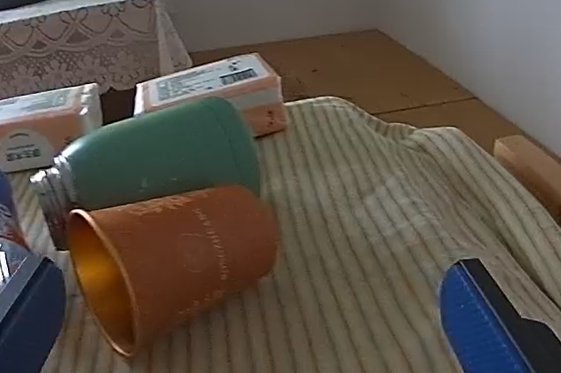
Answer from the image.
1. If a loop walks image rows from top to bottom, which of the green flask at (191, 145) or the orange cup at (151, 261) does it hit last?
The orange cup
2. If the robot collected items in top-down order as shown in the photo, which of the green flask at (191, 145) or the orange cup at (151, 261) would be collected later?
The orange cup
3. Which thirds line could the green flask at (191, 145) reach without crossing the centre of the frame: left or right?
Left
